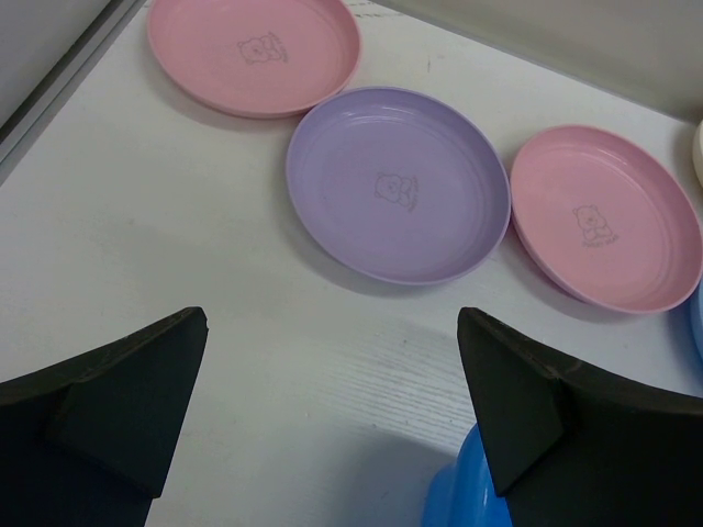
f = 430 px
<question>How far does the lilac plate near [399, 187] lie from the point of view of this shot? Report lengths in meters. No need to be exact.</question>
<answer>0.39</answer>
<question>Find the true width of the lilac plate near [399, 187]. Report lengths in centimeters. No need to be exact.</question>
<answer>20</answer>
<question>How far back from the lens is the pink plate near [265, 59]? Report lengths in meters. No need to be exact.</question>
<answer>0.42</answer>
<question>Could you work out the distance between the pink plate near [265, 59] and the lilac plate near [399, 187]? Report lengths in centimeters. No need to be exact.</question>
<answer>19</answer>
